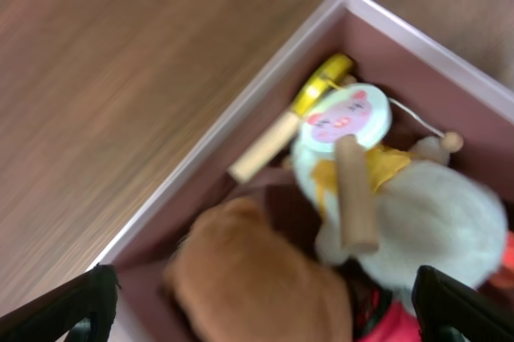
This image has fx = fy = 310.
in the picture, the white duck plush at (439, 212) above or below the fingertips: above
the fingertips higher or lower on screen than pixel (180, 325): higher
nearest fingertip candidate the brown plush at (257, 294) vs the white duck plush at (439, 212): brown plush
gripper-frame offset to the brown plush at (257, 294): 0.3 cm to the left, 4.1 cm down, 3.2 cm forward
